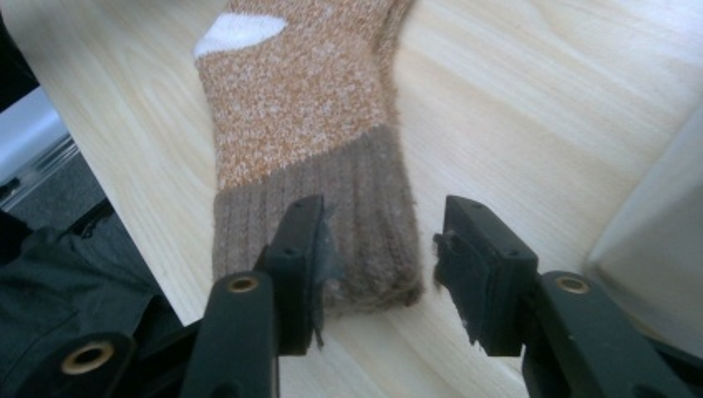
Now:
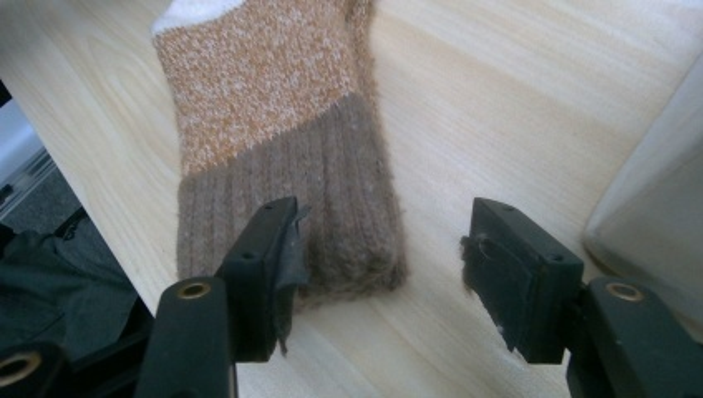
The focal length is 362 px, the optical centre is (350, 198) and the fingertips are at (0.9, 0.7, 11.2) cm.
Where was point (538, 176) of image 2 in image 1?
[544, 208]
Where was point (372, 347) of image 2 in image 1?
[384, 357]
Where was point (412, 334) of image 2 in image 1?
[422, 346]
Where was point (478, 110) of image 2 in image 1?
[491, 143]
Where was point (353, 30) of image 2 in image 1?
[379, 62]
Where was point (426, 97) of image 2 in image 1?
[444, 128]
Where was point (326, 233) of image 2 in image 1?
[356, 251]
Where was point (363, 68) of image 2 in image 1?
[387, 99]
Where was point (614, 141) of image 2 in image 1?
[615, 181]
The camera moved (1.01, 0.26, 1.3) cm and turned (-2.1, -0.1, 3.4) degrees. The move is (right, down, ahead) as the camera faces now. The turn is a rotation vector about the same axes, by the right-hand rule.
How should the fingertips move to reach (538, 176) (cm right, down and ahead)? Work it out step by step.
Same point in image 1: (544, 208)
Lens distortion: small
Corrected for the turn = (544, 208) rotated by (2.1, 0.1, -3.4) degrees = (545, 183)
Disparity in x = 545 − 538 = 7 px, too small to triangulate
Depth by eye ≈ 14.5 cm
Right of the camera = (x − centre x) × depth ÷ focal length = (538 − 350) × 14.5 ÷ 362 = 7.5 cm
Down from the camera = (y − centre y) × depth ÷ focal length = (176 − 198) × 14.5 ÷ 362 = -0.9 cm
From the fingertips = (right, down, depth) − fingertips = (7.5, -0.9, 14.5) − (0.9, 0.7, 11.2) = (6.6, -1.6, 3.3) cm
Between the fingers? no
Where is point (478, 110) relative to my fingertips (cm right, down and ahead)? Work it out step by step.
Same point in image 1: (491, 143)
Lens distortion: small
Corrected for the turn = (491, 143) rotated by (2.1, 0.1, -3.4) degrees = (489, 121)
Disparity in x = 489 − 478 = 11 px
Pixels from centre = 489 − 350 = 139 px
Depth = (focal length × move right − pixels from centre × move ahead) ÷ disparity = (362 × 1.01 − 139 × 1.3) ÷ 11 = (365.62 − 180.7) ÷ 11 = 184.92 ÷ 11 = 16.8 cm
Right of the camera = (x − centre x) × depth ÷ focal length = (478 − 350) × 16.8 ÷ 362 = 5.9 cm
Down from the camera = (y − centre y) × depth ÷ focal length = (110 − 198) × 16.8 ÷ 362 = -4.1 cm
From the fingertips = (right, down, depth) − fingertips = (5.9, -4.1, 16.8) − (0.9, 0.7, 11.2) = (5.0, -4.8, 5.6) cm
Between the fingers? no
